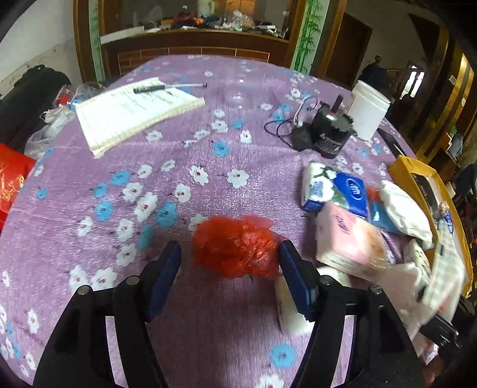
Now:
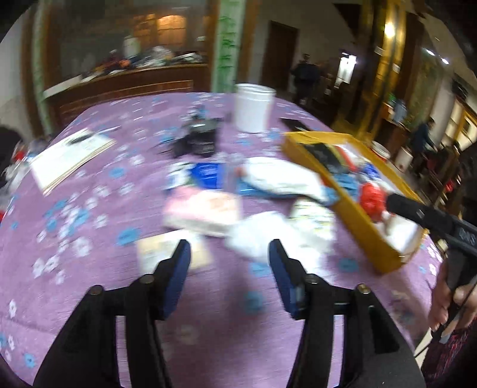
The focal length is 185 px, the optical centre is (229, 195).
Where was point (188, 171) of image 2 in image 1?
[332, 181]
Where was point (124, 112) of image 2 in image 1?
[207, 70]
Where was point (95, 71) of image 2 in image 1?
[161, 24]
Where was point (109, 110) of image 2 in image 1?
[186, 63]
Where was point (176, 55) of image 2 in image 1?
[255, 24]
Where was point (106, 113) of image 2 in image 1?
[183, 66]
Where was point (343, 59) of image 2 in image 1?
[413, 73]
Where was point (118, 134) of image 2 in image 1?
[207, 94]
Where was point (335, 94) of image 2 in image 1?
[399, 106]
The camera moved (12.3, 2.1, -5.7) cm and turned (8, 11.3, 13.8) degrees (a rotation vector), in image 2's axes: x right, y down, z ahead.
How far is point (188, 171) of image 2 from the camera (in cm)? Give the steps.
Same point in image 1: (332, 181)
Lens distortion: too large to triangulate
Estimated depth ~ 24.0 cm
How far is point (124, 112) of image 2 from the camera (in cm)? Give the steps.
Same point in image 1: (207, 70)
Lens distortion: too large to triangulate
Estimated depth ~ 45.9 cm
